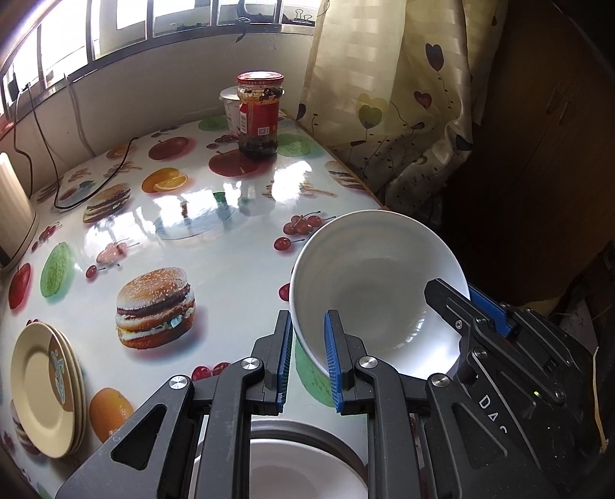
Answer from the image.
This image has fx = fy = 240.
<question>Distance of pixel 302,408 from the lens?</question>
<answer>166 mm</answer>
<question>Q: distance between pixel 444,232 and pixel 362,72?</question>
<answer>661 mm</answer>
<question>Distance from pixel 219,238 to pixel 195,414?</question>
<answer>212 mm</answer>
